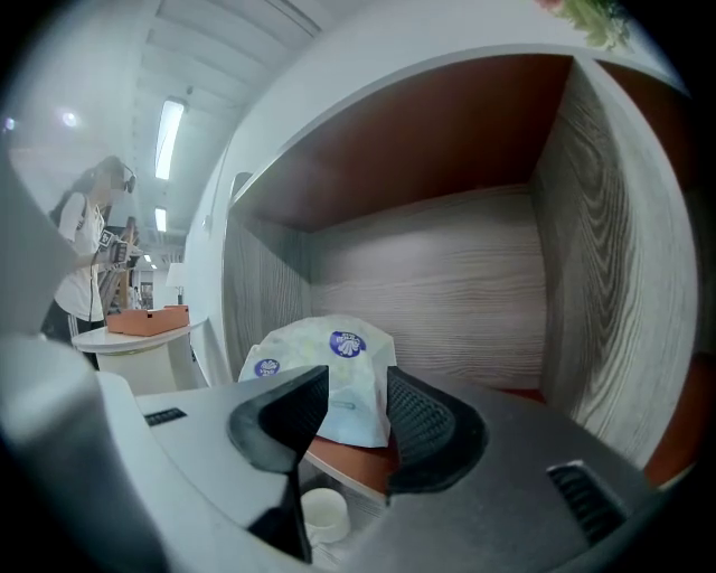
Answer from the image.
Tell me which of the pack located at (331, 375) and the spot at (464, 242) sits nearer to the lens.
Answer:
pack located at (331, 375)
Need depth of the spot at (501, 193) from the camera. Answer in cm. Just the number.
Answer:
12.6
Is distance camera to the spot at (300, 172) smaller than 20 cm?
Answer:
Yes.
